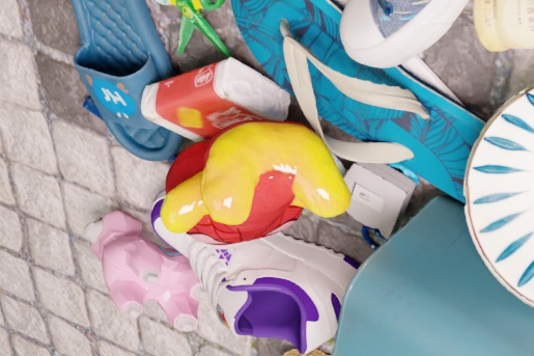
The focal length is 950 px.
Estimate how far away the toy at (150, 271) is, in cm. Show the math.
Edge pixels: (86, 230), (197, 320)
Physical span across the line of sight ≈ 15.0 cm
Span in pixels = sqrt((197 - 86)^2 + (320 - 230)^2) = 143 px
Distance from the camera = focal length * physical span / span in pixels = 950 * 15.0 / 143 = 99.7 cm
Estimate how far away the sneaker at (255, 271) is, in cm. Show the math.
Edge pixels: (150, 221), (347, 289)
Physical span across the line of sight ≈ 20.2 cm
Span in pixels = sqrt((347 - 150)^2 + (289 - 221)^2) = 208 px
Distance from the camera = focal length * physical span / span in pixels = 950 * 20.2 / 208 = 92.3 cm
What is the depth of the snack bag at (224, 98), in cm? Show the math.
Edge pixels: (143, 115), (276, 84)
Physical span across the line of sight ≈ 12.0 cm
Span in pixels = sqrt((276 - 143)^2 + (115 - 84)^2) = 137 px
Distance from the camera = focal length * physical span / span in pixels = 950 * 12.0 / 137 = 83.2 cm
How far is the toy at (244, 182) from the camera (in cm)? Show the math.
Edge pixels: (160, 215), (337, 164)
Physical span across the line of sight ≈ 15.8 cm
Span in pixels = sqrt((337 - 160)^2 + (215 - 164)^2) = 184 px
Distance from the camera = focal length * physical span / span in pixels = 950 * 15.8 / 184 = 81.6 cm
